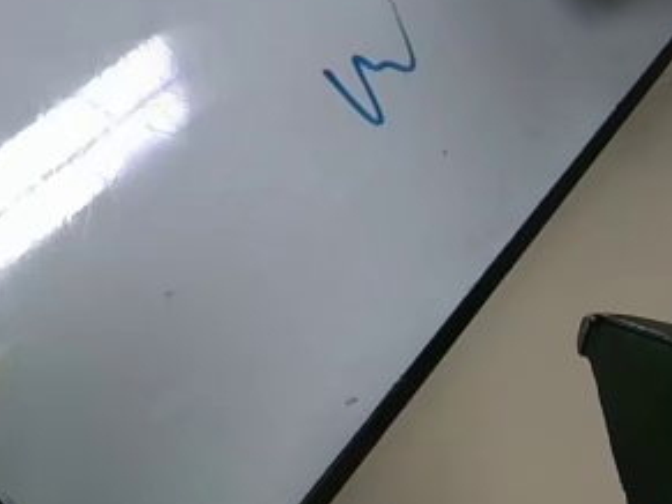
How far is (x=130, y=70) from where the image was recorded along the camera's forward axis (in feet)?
0.59

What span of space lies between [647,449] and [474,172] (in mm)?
140

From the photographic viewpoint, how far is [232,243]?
18.4 centimetres

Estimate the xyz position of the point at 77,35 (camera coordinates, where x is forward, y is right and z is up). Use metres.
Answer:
(0.176, -0.051, 0.043)

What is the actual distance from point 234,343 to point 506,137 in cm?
9.9

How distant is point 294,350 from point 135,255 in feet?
0.12

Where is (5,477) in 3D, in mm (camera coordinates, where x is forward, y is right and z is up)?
(144, -54, -37)

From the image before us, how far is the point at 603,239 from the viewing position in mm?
250

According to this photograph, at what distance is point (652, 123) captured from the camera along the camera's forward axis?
0.922 feet

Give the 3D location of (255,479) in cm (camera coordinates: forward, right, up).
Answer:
(17.0, -1.5, -4.3)

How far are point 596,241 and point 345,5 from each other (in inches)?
3.57

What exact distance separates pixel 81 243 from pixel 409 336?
7.5cm

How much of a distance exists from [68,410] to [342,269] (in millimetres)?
69

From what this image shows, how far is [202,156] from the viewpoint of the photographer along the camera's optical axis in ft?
0.61

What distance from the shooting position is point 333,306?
0.634ft

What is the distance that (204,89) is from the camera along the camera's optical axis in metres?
0.19

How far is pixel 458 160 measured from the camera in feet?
0.74

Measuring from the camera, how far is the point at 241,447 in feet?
0.56
